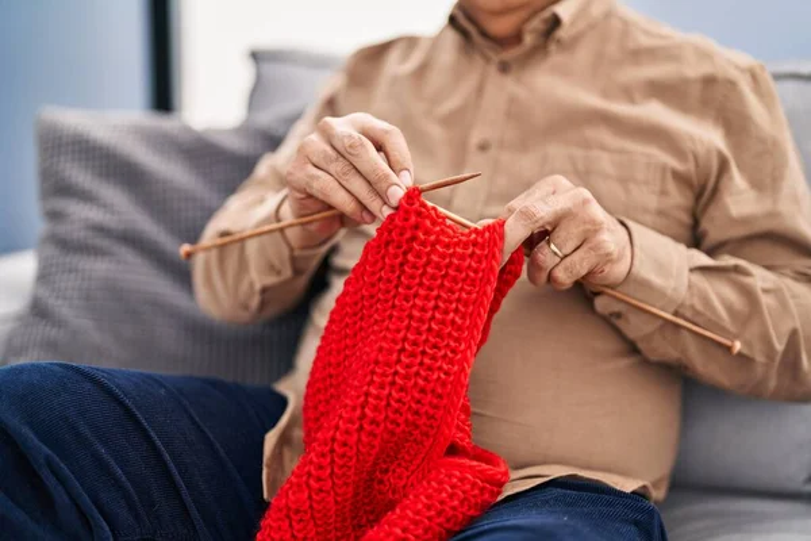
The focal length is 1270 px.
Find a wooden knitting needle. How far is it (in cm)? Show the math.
Position in the image: (629, 299)
Edges: (426, 202), (740, 348)
Apparent size = sqrt((740 - 426)^2 + (348 - 202)^2) = 346 px
Real size ≈ 27.0 cm
Distance from the camera = focal length * real size / apparent size = 1270 * 27.0 / 346 = 99.1 cm
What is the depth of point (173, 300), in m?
1.278
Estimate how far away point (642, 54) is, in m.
1.100
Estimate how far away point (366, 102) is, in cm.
120.8
